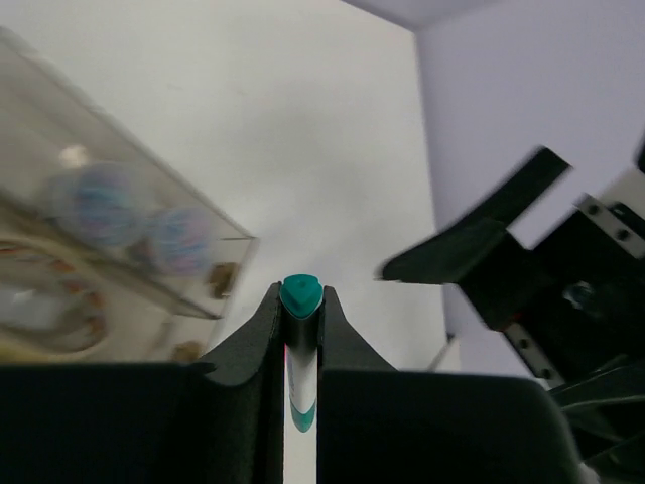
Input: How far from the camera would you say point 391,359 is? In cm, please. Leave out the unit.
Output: 71.7
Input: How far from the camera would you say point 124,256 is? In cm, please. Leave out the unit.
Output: 28.0
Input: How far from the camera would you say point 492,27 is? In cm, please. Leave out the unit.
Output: 74.0
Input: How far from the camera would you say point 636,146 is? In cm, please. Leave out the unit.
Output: 67.1
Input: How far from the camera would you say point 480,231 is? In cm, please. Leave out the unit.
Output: 22.3
